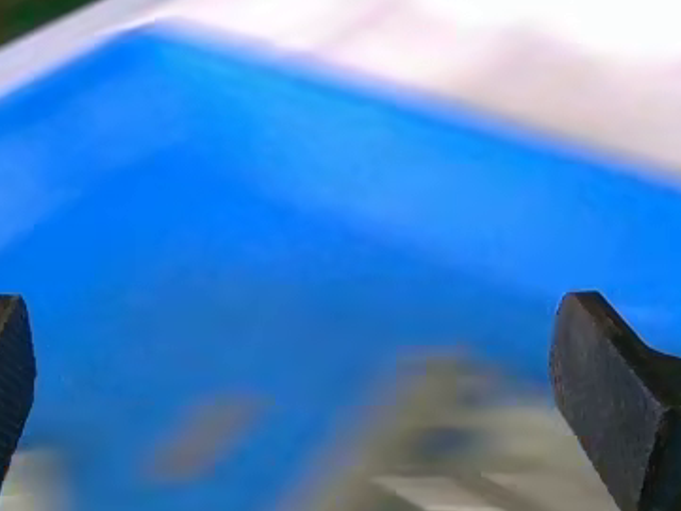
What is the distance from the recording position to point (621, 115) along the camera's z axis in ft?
1.734

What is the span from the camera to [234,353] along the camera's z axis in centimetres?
39.1

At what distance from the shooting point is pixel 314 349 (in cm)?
39.3

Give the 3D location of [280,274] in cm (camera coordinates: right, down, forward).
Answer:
(-3.3, 1.0, 42.8)

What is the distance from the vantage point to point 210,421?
14.24 inches

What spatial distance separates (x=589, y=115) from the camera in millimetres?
531

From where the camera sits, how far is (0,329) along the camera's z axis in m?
0.133

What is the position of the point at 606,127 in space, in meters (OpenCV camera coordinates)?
(0.158, -0.078, 0.522)

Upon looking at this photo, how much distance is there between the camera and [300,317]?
0.407 m

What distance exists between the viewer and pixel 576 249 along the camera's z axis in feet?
1.372

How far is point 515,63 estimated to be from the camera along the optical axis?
576 millimetres
